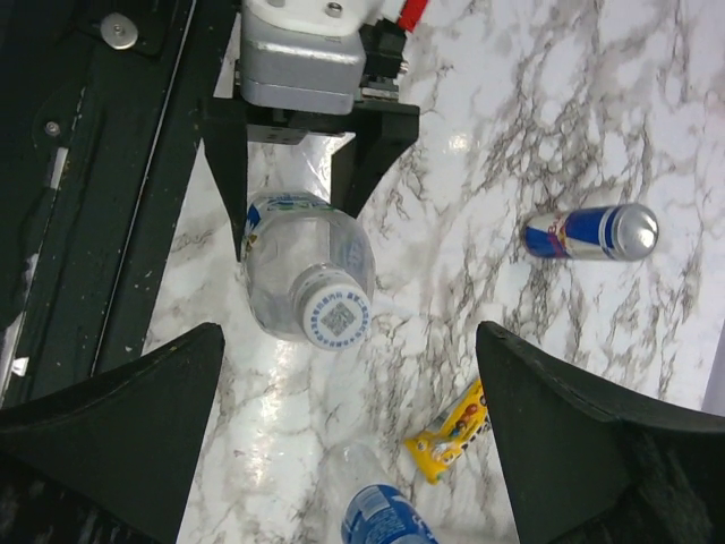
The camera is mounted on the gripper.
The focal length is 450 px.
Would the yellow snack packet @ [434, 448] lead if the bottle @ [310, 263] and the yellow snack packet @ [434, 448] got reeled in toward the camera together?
no
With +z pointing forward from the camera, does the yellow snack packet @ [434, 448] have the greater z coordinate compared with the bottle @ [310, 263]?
yes
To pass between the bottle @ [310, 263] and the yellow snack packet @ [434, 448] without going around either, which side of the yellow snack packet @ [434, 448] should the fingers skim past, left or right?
left
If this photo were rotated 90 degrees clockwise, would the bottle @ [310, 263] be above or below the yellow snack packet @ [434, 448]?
above
